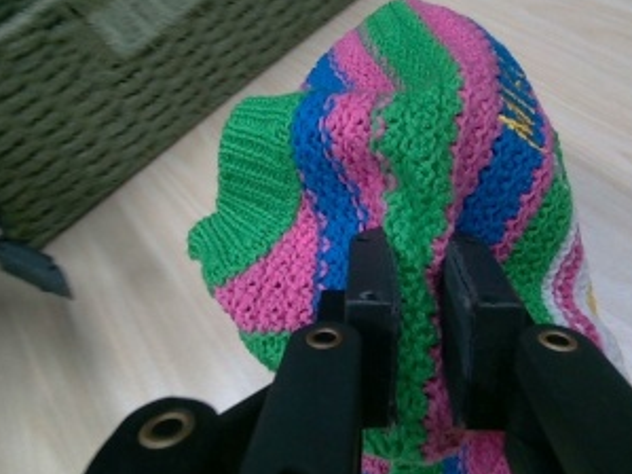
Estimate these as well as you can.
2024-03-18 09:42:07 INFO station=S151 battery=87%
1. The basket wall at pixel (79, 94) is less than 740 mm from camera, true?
yes
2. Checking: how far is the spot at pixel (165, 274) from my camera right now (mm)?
313 mm
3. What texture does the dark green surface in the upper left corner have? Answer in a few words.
A woven, basket-like texture
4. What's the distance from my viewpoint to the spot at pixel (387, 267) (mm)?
83 mm
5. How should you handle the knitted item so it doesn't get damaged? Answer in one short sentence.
Grip it gently and lift it slowly so the yarn doesn't snag or stretch.
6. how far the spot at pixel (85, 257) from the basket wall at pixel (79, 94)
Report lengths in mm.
113 mm
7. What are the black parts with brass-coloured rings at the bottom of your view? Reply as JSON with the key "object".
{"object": "gripper"}
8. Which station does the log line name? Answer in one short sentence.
The log line names station S151.
